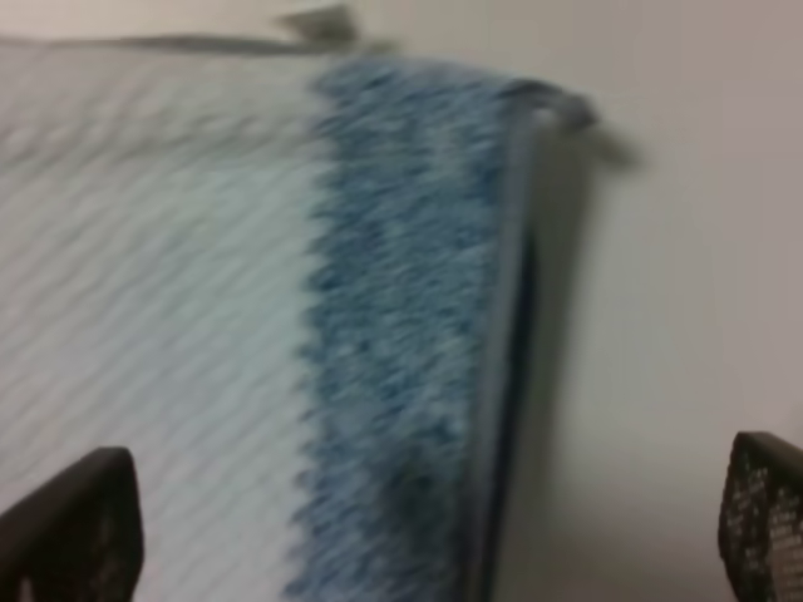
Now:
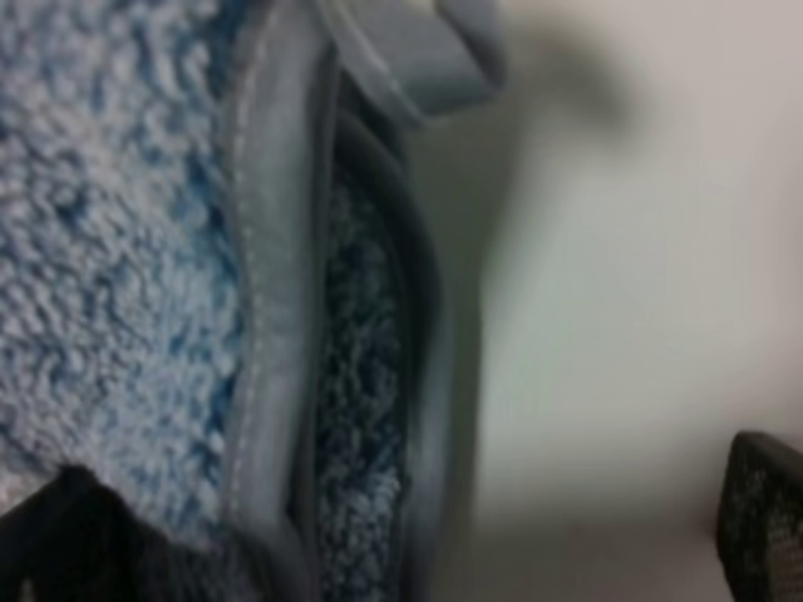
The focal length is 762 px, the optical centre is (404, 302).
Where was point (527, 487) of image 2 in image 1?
[579, 388]
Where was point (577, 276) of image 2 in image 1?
[604, 280]
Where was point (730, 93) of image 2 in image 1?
[669, 201]
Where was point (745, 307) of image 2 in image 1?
[682, 298]
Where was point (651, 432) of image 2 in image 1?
[640, 359]
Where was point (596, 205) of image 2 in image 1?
[612, 247]
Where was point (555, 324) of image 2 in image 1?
[593, 302]
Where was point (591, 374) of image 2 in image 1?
[611, 328]
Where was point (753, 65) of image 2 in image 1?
[678, 190]
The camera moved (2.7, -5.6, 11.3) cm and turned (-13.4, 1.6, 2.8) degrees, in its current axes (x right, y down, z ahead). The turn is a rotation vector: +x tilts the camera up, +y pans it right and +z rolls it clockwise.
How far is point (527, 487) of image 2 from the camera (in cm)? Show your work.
Same point in image 1: (579, 388)
Lens distortion: small
Corrected for the turn = (579, 388) rotated by (13.4, -1.6, -2.8) degrees = (557, 201)
Parallax in y = 201 - 487 = -286 px
Pixels from centre = 201 - 302 = -101 px
Depth = (focal length · move down - pixels from centre · move ahead) / parallax = (762 · (-5.6) - (-101) · 11.3) / (-286) = (-4267.2 - (-1141.3)) / (-286) = -3125.9 / (-286) = 10.9 cm
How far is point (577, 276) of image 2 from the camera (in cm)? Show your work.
Same point in image 1: (604, 280)
Lens distortion: small
Corrected for the turn = (604, 280) rotated by (13.4, -1.6, -2.8) degrees = (582, 88)
Parallax in y = 88 - 276 = -188 px
Pixels from centre = 88 - 302 = -214 px
Depth = (focal length · move down - pixels from centre · move ahead) / parallax = (762 · (-5.6) - (-214) · 11.3) / (-188) = (-4267.2 - (-2418.2)) / (-188) = -1849 / (-188) = 9.8 cm
